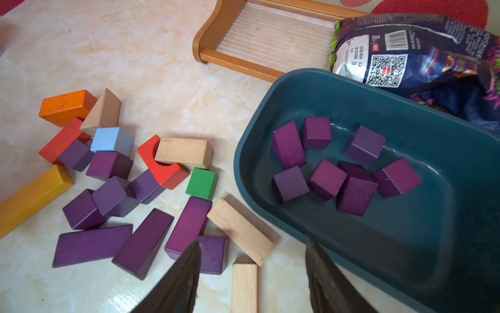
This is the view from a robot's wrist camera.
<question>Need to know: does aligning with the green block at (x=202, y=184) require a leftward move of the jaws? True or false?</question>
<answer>true</answer>
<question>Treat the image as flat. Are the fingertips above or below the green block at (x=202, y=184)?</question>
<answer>below</answer>
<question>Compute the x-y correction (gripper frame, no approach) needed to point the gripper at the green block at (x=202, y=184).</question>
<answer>left: 2.3 inches; down: 1.5 inches</answer>
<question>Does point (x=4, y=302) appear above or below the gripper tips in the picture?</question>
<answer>below</answer>
